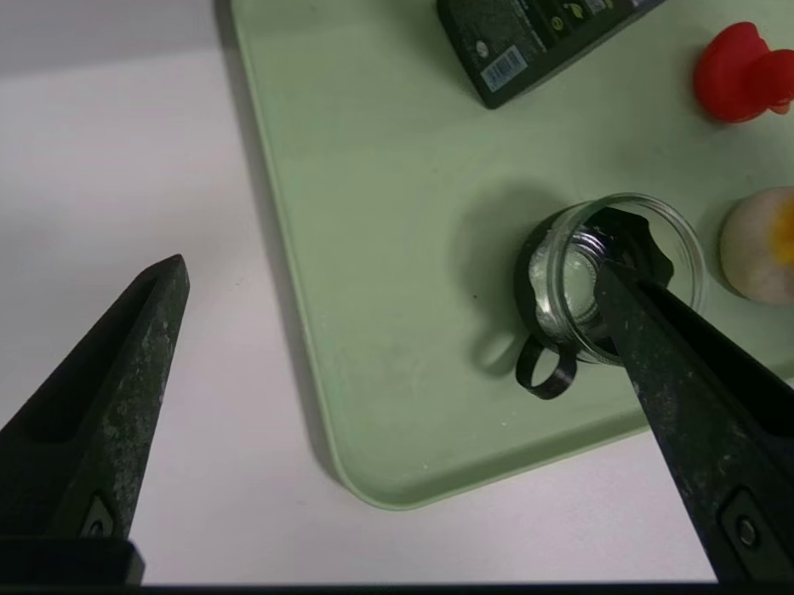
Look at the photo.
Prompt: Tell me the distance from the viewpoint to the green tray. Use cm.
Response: About 27 cm from the camera.

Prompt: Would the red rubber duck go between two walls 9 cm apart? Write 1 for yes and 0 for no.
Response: 1

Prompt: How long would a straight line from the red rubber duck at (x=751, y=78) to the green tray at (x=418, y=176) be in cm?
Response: Around 18 cm, point to point.

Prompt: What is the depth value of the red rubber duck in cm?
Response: Somewhere near 28 cm.

